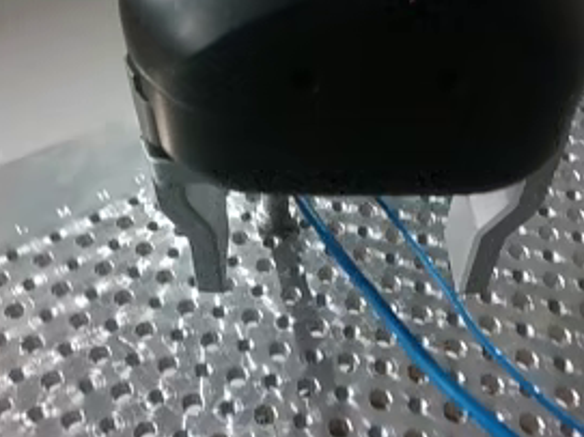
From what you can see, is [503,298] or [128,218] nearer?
[503,298]

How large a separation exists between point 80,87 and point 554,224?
10.79 inches

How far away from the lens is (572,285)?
289mm

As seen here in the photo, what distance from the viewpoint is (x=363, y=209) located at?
0.320m

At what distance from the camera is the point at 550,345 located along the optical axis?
26.8 cm

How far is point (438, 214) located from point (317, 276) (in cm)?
7.1

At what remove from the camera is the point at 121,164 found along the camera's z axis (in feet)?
1.116

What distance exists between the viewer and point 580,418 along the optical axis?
24.7 cm

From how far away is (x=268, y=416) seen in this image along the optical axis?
0.810ft

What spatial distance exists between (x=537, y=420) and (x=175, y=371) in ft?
0.464

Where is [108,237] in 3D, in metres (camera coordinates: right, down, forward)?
(-0.086, 0.009, 0.307)

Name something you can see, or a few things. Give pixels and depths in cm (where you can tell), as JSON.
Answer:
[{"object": "cable", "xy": [388, 319]}, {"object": "thin upright post", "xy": [281, 222], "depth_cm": 30.8}]

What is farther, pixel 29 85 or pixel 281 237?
pixel 29 85

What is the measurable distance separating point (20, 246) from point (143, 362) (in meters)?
0.089

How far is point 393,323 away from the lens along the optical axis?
27.5 cm

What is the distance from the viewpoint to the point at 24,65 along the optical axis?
16.06 inches

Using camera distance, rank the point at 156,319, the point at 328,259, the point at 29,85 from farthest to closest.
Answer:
the point at 29,85 → the point at 328,259 → the point at 156,319

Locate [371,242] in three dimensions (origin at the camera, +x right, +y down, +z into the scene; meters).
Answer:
(0.037, 0.011, 0.306)
